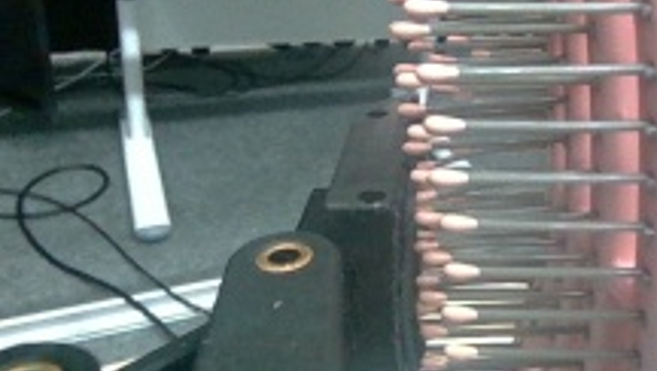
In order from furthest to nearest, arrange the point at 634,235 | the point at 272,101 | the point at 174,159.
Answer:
1. the point at 272,101
2. the point at 174,159
3. the point at 634,235

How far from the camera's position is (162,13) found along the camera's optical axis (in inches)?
61.80

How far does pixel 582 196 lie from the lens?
0.07m

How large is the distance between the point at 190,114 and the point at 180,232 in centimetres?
47.7

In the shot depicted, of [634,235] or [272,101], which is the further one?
[272,101]

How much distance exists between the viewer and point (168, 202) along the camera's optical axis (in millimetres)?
1539

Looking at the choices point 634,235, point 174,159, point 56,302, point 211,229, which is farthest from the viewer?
point 174,159

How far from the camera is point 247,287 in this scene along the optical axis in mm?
72

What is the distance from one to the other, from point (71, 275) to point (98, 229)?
0.430 feet

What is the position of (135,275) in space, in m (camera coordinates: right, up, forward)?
(-0.357, -0.167, 1.355)

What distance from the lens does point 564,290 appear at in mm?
79

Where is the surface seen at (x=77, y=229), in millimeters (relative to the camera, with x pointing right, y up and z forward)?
(-494, -85, 1450)

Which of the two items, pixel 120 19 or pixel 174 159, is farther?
pixel 174 159

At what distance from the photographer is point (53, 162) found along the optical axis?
1622 millimetres

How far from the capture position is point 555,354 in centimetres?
7.7

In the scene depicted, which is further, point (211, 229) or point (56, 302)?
point (211, 229)

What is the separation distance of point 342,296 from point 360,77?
2051 millimetres

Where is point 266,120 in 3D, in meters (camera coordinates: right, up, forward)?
(-0.162, 0.180, 1.848)

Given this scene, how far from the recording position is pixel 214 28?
5.352ft

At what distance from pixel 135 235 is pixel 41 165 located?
334 millimetres

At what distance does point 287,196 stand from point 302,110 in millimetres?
395

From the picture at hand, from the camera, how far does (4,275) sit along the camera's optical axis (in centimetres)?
134.1

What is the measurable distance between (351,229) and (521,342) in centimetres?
2.6
